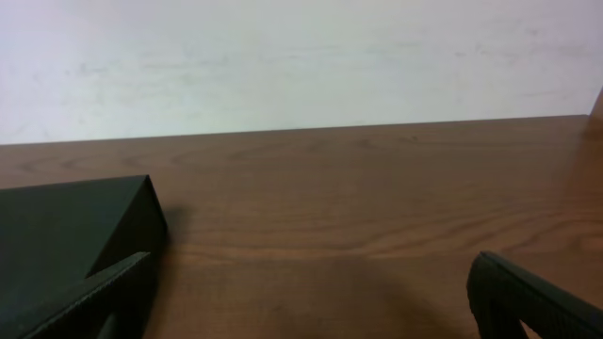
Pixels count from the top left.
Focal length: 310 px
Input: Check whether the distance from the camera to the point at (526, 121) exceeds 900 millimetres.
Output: No.
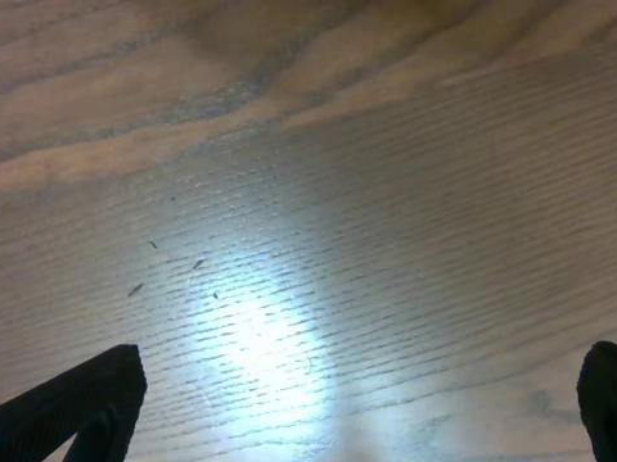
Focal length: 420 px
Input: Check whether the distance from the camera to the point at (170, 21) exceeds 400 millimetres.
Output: No.
